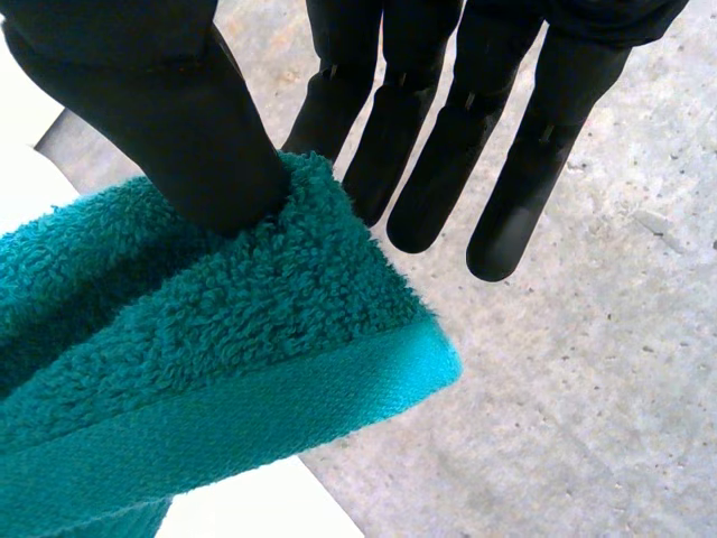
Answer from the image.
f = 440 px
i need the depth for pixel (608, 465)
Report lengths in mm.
541 mm

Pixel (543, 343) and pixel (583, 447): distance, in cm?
13.6 cm

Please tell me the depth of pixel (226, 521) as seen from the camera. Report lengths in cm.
49.2 cm

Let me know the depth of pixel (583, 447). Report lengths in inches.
21.7 in

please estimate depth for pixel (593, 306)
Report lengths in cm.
56.3 cm

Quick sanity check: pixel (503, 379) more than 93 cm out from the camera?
no

